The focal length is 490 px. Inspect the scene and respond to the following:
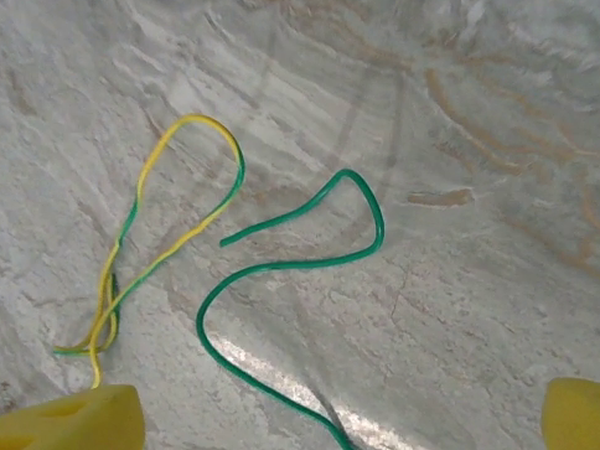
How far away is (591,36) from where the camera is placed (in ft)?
0.522

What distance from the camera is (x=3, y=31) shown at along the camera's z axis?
0.283m

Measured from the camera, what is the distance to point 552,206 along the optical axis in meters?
0.163

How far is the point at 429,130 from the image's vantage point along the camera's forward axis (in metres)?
0.182

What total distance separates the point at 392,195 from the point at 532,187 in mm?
51

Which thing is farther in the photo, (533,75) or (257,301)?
(257,301)

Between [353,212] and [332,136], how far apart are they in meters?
0.033

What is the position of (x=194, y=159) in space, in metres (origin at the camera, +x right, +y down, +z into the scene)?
(-0.048, -0.030, 0.226)

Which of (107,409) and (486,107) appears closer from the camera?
(107,409)

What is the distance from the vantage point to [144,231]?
0.236 m

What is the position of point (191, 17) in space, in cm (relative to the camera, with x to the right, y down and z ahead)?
(-5.0, -9.7, 23.0)

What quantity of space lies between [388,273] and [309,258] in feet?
0.111

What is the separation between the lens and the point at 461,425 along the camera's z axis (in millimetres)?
172

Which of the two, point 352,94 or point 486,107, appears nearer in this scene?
point 486,107

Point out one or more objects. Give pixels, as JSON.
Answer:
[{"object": "green cable", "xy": [288, 264]}, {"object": "yellow-green cable", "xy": [175, 210]}]

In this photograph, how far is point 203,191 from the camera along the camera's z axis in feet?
0.732

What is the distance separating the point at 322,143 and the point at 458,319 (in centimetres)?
8.8

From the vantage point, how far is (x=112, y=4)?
251mm
